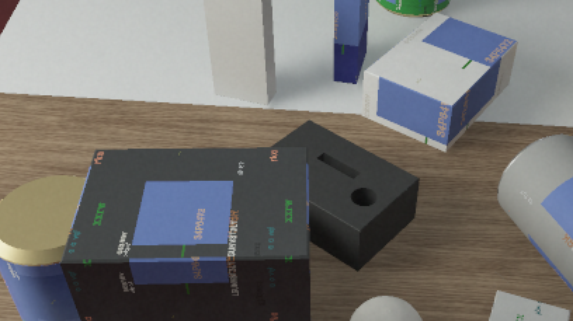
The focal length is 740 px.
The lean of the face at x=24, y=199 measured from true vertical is 90°.
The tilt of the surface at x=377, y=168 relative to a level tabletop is 0°.
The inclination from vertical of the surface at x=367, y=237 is 0°.
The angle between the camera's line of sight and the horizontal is 41°.
